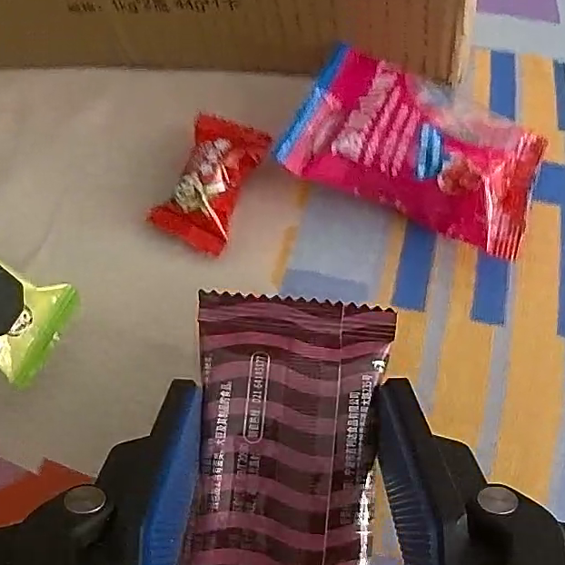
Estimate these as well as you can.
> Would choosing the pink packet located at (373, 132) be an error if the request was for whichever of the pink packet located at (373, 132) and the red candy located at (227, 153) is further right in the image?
no
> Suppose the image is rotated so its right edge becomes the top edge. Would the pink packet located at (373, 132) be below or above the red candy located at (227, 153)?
above
